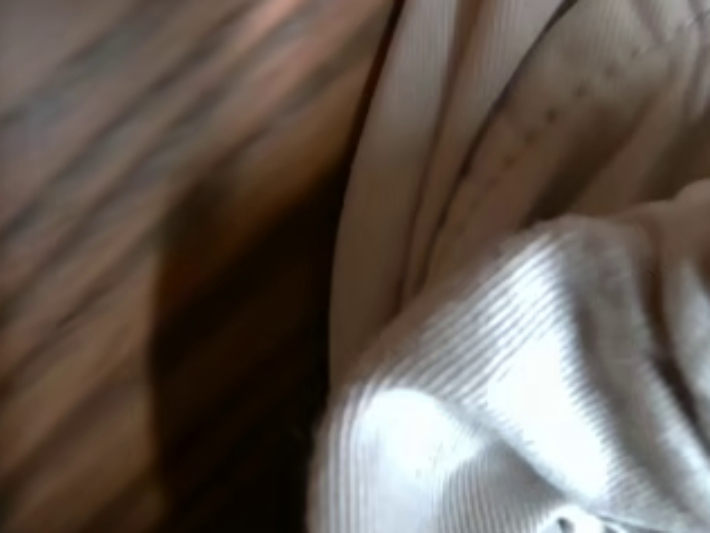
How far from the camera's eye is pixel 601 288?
7.5 cm

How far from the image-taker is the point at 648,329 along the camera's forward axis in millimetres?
73

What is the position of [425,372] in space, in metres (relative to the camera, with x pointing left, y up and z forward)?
(-0.007, -0.011, 0.074)

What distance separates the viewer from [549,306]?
0.075 meters

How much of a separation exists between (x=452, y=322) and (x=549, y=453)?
0.017 metres

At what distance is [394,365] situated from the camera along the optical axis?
0.244 ft

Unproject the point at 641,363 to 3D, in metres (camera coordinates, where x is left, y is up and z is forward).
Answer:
(-0.030, -0.010, 0.074)

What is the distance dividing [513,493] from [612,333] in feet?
0.069

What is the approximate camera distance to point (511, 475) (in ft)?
0.259

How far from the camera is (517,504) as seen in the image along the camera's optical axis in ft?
0.260

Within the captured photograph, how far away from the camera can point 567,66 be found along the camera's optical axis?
0.112 m

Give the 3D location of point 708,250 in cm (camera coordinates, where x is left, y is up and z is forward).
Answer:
(-3.7, 0.2, 7.2)

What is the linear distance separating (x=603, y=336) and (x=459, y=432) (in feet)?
0.061

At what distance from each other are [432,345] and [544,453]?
0.017 m

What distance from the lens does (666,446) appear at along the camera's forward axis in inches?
2.89

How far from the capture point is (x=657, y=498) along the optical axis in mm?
75
